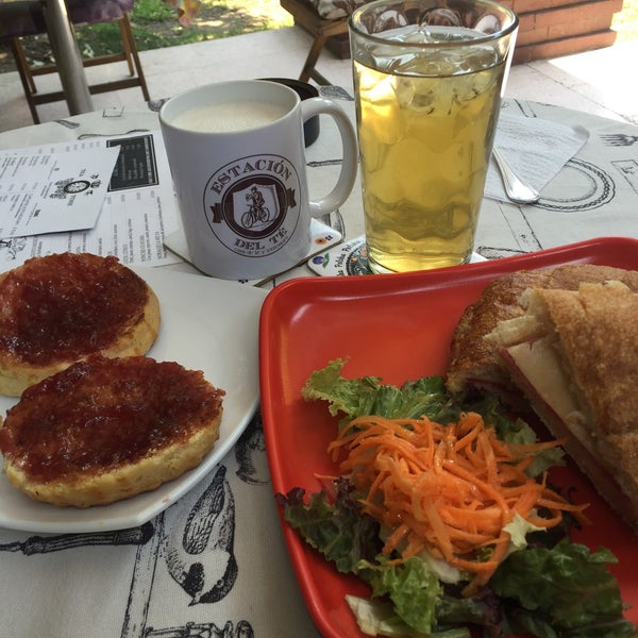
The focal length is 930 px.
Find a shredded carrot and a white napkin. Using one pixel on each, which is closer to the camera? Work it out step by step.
Shredded carrot: at (448, 487), depth ≈ 36.1 cm
White napkin: at (533, 151), depth ≈ 59.9 cm
Depths: 36.1 < 59.9
Answer: shredded carrot
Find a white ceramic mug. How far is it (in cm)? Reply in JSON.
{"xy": [249, 173], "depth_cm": 45.0}
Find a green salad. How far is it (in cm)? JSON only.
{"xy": [431, 580], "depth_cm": 33.7}
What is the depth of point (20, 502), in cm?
37.3
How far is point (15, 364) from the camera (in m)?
0.420
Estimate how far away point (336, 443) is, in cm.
38.6
